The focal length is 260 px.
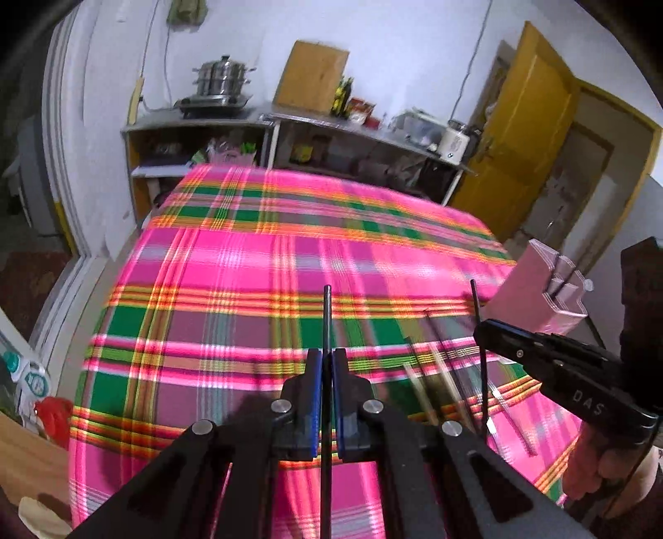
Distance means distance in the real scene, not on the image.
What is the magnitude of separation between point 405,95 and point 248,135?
1020mm

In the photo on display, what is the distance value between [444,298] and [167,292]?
13.65 inches

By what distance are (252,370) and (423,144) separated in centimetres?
151.6

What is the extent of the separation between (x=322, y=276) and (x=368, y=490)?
23.1cm

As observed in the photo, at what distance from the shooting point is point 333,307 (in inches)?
10.77

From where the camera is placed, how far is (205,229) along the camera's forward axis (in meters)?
0.31

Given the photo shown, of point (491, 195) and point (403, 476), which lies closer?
point (403, 476)

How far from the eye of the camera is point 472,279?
385mm

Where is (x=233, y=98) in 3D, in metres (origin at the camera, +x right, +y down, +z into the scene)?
(-0.415, -0.836, 0.821)

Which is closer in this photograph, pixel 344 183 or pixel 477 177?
pixel 344 183

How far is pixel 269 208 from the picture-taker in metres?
0.38

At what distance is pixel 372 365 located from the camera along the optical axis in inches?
9.33

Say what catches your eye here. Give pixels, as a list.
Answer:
- stacked steel steamer pot [222,77]

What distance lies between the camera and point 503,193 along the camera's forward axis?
1409 millimetres

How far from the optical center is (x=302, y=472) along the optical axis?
0.510 ft

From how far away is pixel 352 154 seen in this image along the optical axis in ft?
4.54

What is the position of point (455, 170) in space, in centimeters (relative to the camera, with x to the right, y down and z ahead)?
(73.3, -69.4, 122.6)

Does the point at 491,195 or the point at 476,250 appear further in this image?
the point at 491,195
